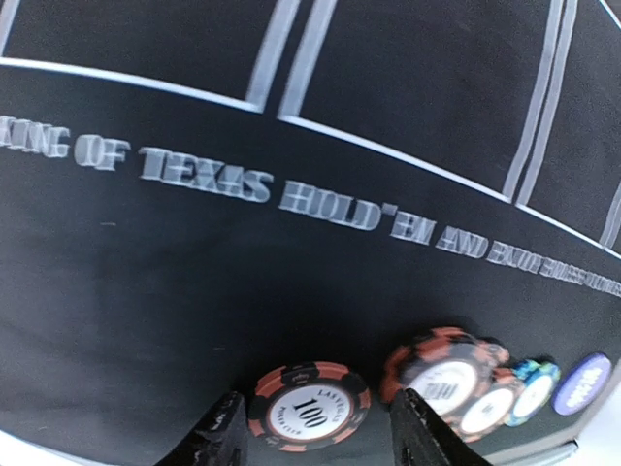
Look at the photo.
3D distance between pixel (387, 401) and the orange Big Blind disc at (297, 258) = no orange Big Blind disc in view
